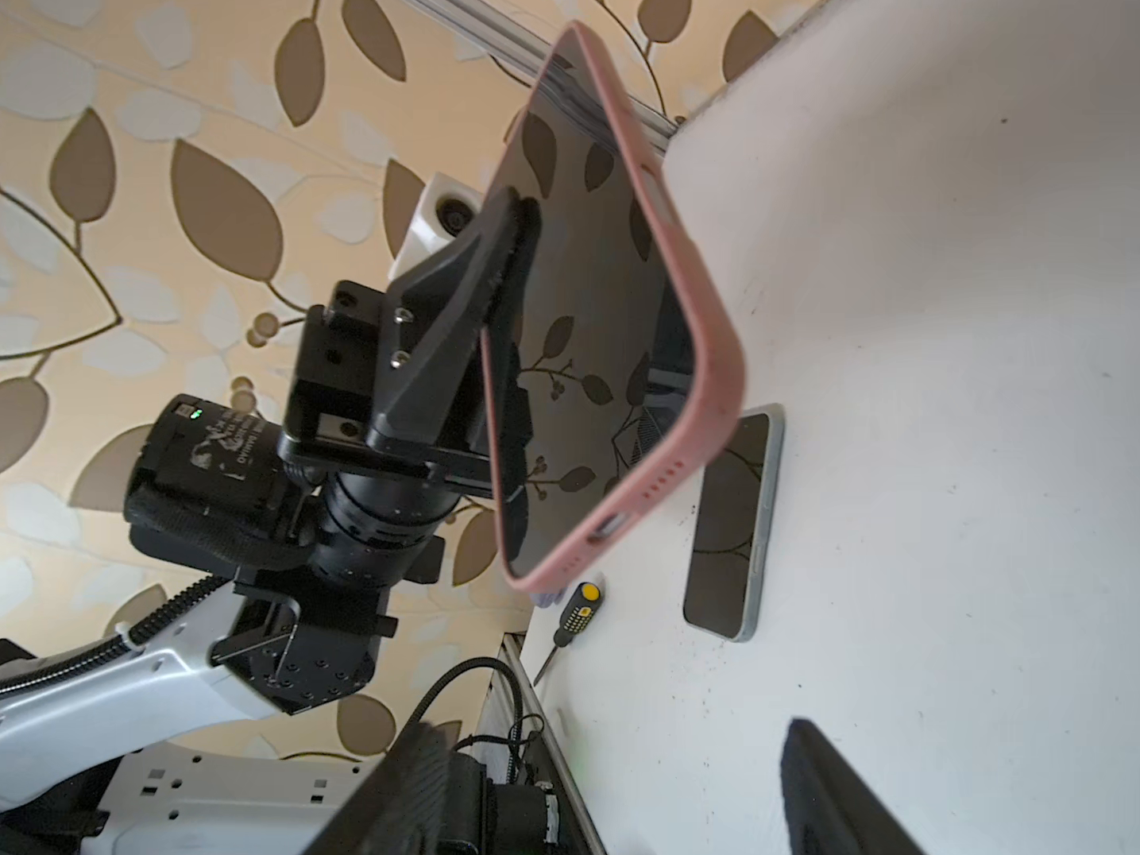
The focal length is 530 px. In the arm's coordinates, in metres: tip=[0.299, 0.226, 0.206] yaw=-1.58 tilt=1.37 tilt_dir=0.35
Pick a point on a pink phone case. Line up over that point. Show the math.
Pink phone case: pixel (604, 338)
Where the gripper would land: (1137, 822)
Error right in the image ≈ 0.030 m, after correcting for the viewing angle (in raw pixels, the point is left of the landing spot)
Error up in the image ≈ 0.063 m
Image right, in the arm's axes = (cos(yaw), sin(yaw)) = (cos(-1.58), sin(-1.58)) = (-0.009, -1.000)
Image up, in the arm's axes = (-sin(yaw), cos(yaw)) = (1.000, -0.009)
Move = error right × image right + error up × image up = 0.030 × (-0.009, -1.000) + 0.063 × (1.000, -0.009) = (0.063, -0.031) m
New position = tip + move = (0.299, 0.226) + (0.063, -0.031) = (0.362, 0.195) m
Distance to move = √(0.063² + (-0.031)²) = 0.070 m
Lined up before the move (within 0.02 m)? 0.070 ≥ 0.02, so no
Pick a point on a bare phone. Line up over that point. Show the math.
Bare phone: pixel (732, 529)
Where the gripper would land: (1137, 822)
Error right in the image ≈ -0.145 m
Error up in the image ≈ 0.178 m
Image right, in the arm's axes = (cos(yaw), sin(yaw)) = (cos(-1.58), sin(-1.58)) = (-0.009, -1.000)
Image up, in the arm's axes = (-sin(yaw), cos(yaw)) = (1.000, -0.009)
Move = error right × image right + error up × image up = -0.145 × (-0.009, -1.000) + 0.178 × (1.000, -0.009) = (0.179, 0.143) m
New position = tip + move = (0.299, 0.226) + (0.179, 0.143) = (0.478, 0.369) m
Distance to move = √(0.179² + 0.143²) = 0.229 m
Lined up before the move (within 0.02 m)? 0.229 ≥ 0.02, so no
